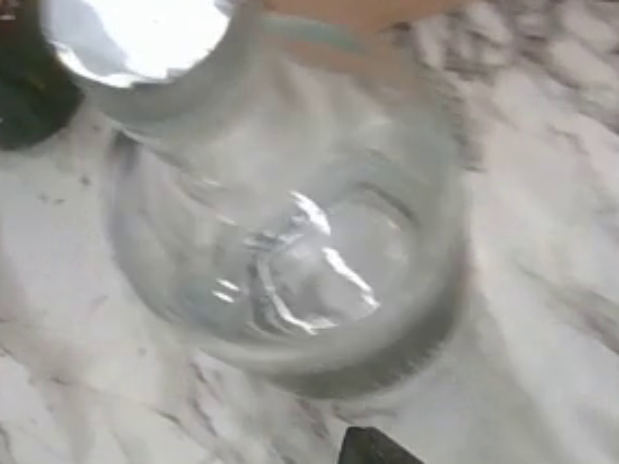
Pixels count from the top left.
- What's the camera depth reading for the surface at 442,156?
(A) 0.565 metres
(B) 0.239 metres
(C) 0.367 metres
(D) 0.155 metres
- B
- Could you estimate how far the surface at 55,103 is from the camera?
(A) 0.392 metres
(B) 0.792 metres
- A
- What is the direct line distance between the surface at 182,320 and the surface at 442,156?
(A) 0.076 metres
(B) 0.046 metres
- A
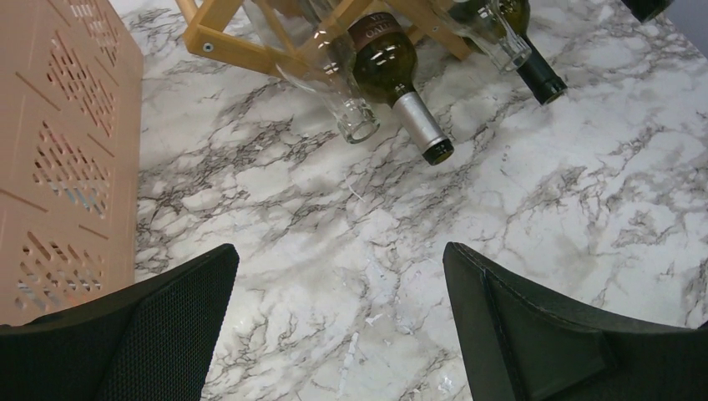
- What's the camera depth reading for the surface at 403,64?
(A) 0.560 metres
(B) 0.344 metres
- B
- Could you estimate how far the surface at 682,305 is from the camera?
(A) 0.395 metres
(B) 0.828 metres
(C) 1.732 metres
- A
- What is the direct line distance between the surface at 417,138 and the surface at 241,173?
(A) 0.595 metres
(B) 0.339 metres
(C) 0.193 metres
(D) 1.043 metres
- C
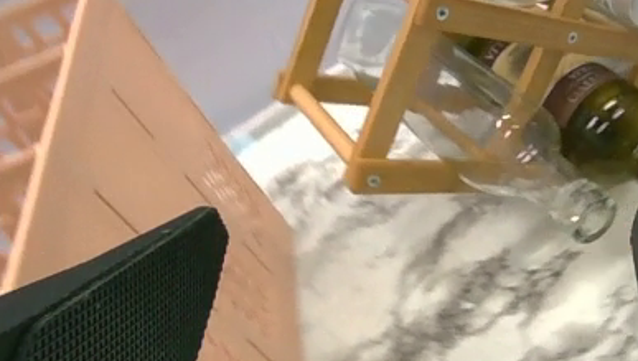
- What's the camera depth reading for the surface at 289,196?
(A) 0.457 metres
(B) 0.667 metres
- B
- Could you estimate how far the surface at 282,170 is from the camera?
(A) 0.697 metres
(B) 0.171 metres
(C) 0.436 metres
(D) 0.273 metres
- A
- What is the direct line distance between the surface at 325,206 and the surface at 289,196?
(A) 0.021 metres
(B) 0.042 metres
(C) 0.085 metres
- B
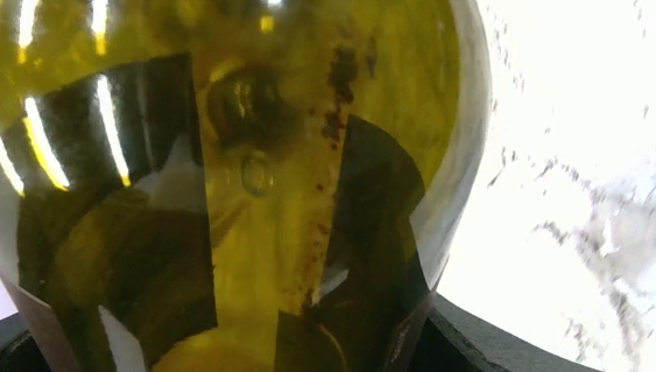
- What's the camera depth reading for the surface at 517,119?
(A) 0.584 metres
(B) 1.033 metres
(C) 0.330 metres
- C
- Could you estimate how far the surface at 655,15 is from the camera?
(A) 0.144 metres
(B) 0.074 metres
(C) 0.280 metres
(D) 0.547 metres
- C
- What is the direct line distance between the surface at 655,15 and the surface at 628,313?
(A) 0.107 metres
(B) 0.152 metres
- B
